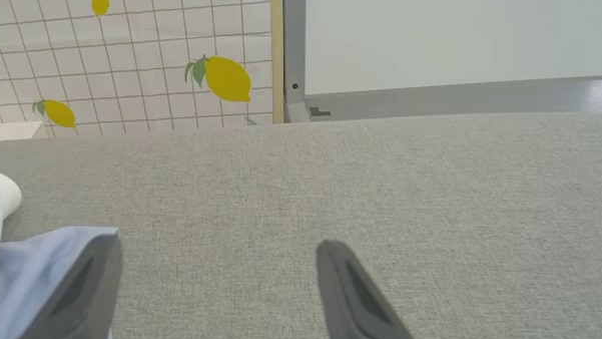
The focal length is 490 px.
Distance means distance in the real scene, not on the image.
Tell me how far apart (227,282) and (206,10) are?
2.241 feet

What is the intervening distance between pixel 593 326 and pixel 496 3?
955 millimetres

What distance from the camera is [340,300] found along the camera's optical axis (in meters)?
0.09

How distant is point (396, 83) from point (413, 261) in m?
0.92

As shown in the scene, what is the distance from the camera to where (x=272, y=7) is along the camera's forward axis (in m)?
0.85

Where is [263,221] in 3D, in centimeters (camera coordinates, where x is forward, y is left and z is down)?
(30.5, 2.2, 3.2)

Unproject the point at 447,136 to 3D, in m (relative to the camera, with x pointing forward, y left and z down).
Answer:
(0.416, -0.111, -0.024)

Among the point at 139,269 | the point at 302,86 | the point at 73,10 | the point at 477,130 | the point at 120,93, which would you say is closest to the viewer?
the point at 139,269

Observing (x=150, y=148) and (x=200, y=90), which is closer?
(x=150, y=148)

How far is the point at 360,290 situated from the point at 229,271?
18.3 centimetres

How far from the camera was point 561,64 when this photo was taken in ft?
3.85

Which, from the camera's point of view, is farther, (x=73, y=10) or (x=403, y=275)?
(x=73, y=10)

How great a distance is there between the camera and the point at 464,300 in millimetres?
260

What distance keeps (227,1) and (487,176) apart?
60.7cm

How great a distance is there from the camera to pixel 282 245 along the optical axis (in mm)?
286

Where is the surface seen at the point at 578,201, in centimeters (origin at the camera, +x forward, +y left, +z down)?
(34.2, -16.9, 2.1)

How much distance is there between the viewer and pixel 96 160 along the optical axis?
373 mm

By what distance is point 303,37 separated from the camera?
1.07m

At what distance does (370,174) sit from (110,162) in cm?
19.5

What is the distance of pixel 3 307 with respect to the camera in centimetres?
20.8

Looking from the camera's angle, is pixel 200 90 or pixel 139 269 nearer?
pixel 139 269

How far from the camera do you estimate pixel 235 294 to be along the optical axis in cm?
25.2

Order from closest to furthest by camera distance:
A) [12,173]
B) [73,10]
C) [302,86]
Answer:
1. [12,173]
2. [73,10]
3. [302,86]
